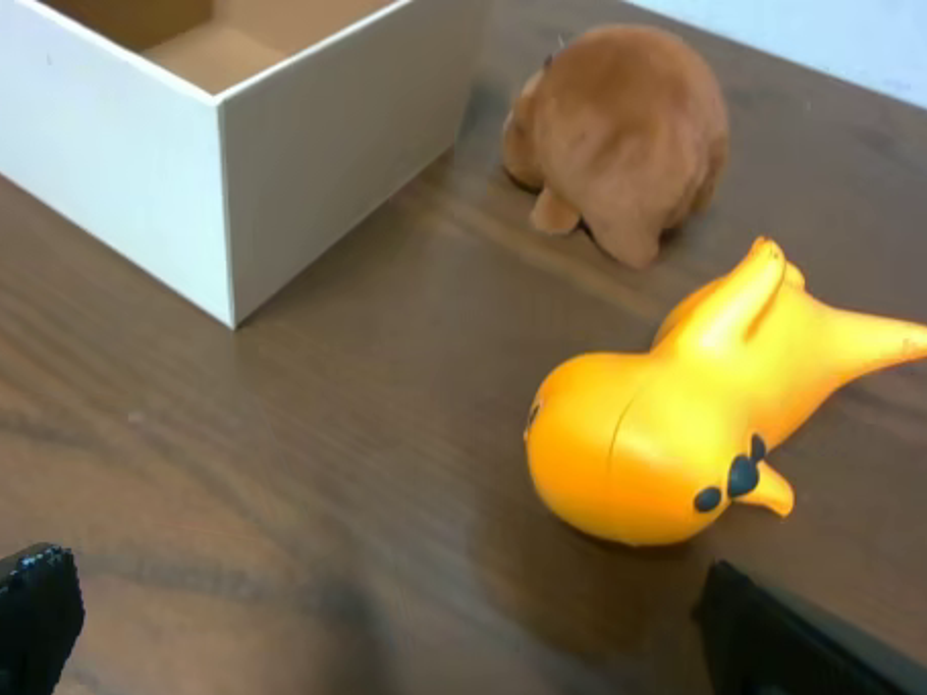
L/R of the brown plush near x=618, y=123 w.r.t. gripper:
Right.
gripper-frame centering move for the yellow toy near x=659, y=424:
Right: 7.9 cm, down: 2.4 cm.
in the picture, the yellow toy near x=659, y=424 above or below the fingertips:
Above.
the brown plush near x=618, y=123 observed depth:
28.4 cm.
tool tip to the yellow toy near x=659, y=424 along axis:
9.5 cm.
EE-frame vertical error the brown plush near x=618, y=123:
Up: 4.8 cm.
